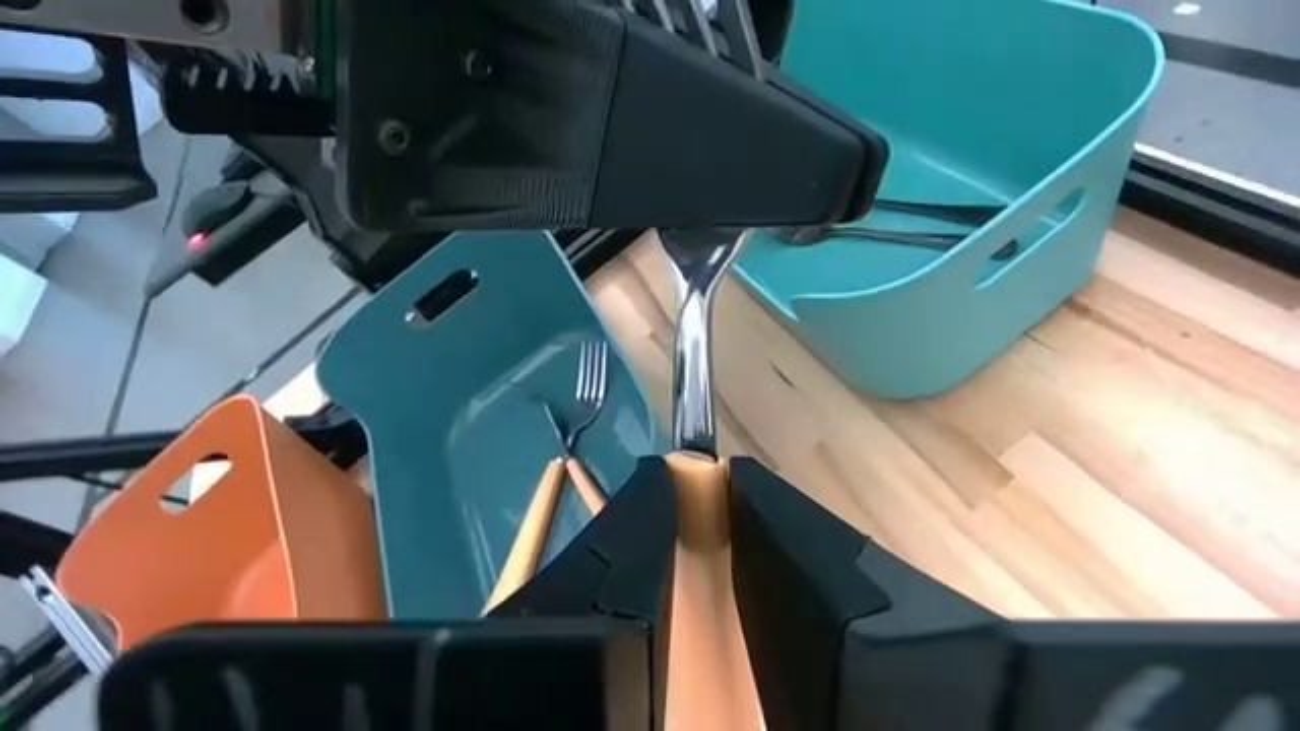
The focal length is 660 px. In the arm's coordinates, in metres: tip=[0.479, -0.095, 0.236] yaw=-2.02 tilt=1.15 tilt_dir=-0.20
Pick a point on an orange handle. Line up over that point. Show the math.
Orange handle: at (697, 533)
Spot straight below the gripper: (707, 480)
Gap right in the image ≈ -0.001 m
Gap up in the image ≈ -0.013 m
Image right, in the arm's axes = (cos(yaw), sin(yaw)) = (cos(-2.02), sin(-2.02)) = (-0.434, -0.901)
Image up, in the arm's axes = (-sin(yaw), cos(yaw)) = (0.901, -0.434)
Move = gap right × image right + gap up × image up = -0.001 × (-0.434, -0.901) + (-0.013) × (0.901, -0.434) = (-0.011, 0.007) m
New position = tip + move = (0.479, -0.095) + (-0.011, 0.007) = (0.468, -0.088) m
Length of the move = √((-0.011)² + 0.007²) = 0.013 m
Lined up before moving (within 0.02 m)? 0.013 < 0.02, so yes
